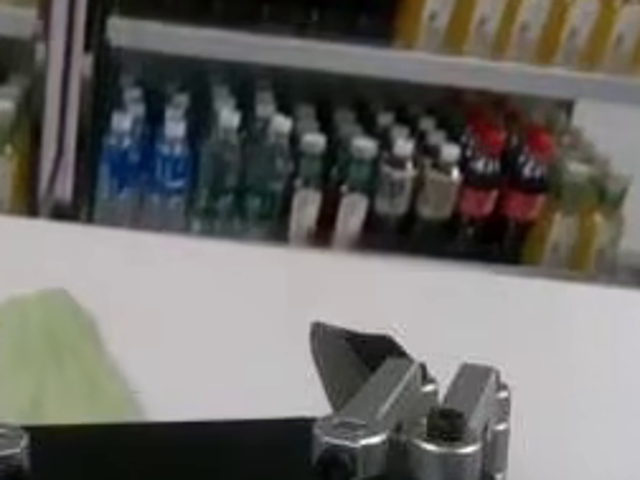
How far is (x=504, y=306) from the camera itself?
0.462 metres

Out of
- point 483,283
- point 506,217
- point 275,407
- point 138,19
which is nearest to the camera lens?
point 275,407

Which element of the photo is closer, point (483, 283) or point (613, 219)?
point (483, 283)

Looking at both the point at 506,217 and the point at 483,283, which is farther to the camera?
the point at 506,217

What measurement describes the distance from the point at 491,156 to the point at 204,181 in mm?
442

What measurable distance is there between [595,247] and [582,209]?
7.0 cm

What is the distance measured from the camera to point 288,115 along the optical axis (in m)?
1.361

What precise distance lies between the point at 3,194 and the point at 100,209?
0.495 ft

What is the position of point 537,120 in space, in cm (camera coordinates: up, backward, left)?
(20.1, -147.2, -35.5)

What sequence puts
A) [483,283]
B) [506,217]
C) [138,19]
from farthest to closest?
[506,217], [138,19], [483,283]

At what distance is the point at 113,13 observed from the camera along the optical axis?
112.7 cm

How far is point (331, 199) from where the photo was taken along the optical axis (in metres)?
1.332

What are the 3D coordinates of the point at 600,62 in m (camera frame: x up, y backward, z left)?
(0.264, -1.311, -0.407)

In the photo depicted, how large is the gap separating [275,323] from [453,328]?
9.2cm

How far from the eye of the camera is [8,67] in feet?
4.324

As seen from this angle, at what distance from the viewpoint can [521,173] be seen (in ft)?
4.409

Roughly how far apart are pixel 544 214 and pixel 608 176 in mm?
113

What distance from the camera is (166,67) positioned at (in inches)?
55.30

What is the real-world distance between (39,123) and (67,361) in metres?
0.893

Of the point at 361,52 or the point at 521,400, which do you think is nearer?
the point at 521,400

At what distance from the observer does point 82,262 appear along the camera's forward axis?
1.322 feet

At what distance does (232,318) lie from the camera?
392 millimetres

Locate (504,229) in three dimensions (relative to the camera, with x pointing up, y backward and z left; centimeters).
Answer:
(1.7, -138.6, -28.3)
